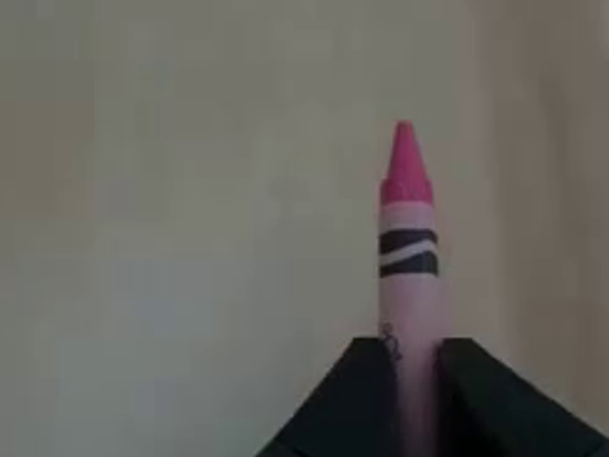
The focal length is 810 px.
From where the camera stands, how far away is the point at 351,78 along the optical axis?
0.480 feet

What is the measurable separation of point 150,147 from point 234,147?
14 mm

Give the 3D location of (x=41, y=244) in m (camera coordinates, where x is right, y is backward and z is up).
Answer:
(-0.042, -0.130, -0.003)

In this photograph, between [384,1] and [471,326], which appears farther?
[384,1]

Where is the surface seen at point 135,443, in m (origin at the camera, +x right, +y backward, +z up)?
(-0.024, -0.118, -0.031)

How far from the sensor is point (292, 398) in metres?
0.121

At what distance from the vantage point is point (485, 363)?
0.314 feet

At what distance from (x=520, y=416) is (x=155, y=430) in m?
0.059

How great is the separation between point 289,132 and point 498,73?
0.041m

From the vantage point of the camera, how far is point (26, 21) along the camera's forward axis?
149 mm

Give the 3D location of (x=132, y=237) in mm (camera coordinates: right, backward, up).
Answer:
(-27, -131, -1)

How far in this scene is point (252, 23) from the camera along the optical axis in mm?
151

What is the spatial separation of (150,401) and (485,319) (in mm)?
53

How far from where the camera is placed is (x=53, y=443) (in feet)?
0.384

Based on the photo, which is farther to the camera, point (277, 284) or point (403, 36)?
point (403, 36)

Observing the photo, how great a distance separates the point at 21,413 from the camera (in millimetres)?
119

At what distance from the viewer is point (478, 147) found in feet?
0.461

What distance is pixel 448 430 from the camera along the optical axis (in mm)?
92

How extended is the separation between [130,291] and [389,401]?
5.5 centimetres

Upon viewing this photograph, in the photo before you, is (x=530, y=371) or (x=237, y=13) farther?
(x=237, y=13)

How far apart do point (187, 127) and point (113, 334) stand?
0.038 metres
